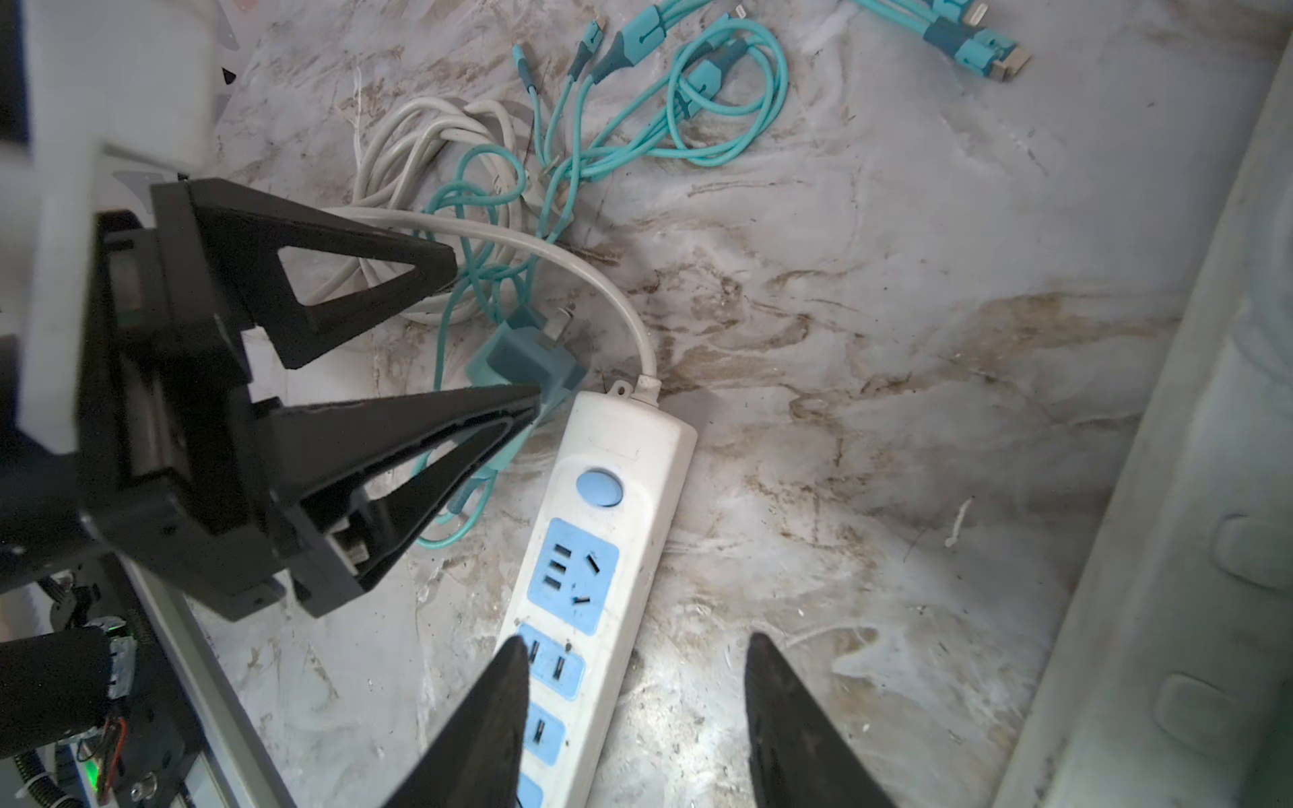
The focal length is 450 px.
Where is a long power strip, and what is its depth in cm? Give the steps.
Location: (626, 450)
Opposite edges: (516, 584), (639, 621)
Size in the image = sqrt((639 - 516)^2 + (621 - 584)^2) = 128 px
Real size ≈ 5.3 cm
Distance = focal length * real size / size in the image = 450 * 5.3 / 128 = 18.6 cm
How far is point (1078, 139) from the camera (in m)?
0.169
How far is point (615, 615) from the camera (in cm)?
17.4
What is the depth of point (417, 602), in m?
0.243
